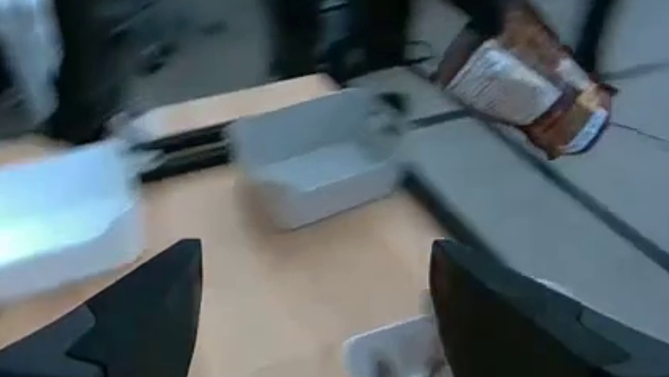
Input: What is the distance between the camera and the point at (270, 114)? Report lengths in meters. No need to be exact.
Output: The depth is 0.66 meters.
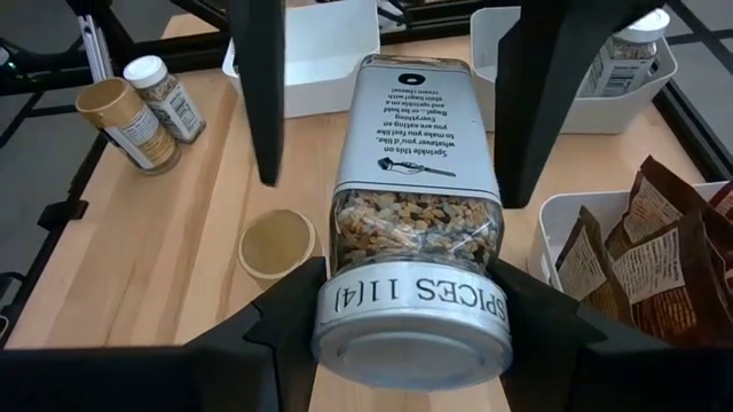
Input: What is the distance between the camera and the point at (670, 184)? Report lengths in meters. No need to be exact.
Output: The depth is 0.24 meters.
